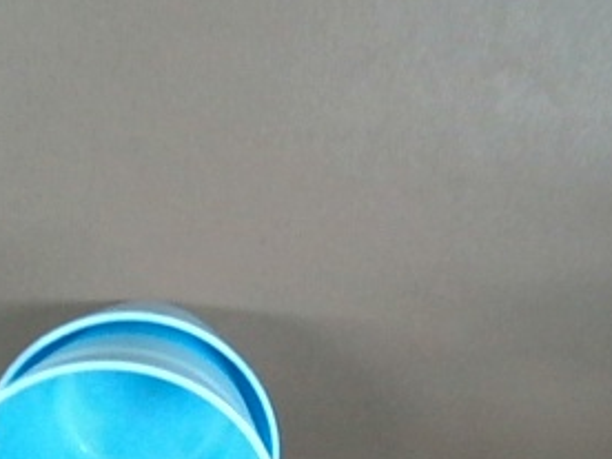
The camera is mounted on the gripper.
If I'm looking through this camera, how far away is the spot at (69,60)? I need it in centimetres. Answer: 28.4 cm
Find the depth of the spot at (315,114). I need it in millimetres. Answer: 295 mm
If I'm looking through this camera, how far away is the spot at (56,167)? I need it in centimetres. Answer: 28.5 cm
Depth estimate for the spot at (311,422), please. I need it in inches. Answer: 11.9 in
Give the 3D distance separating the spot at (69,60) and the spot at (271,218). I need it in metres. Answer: 0.082 m
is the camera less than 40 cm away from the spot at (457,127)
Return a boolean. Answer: true
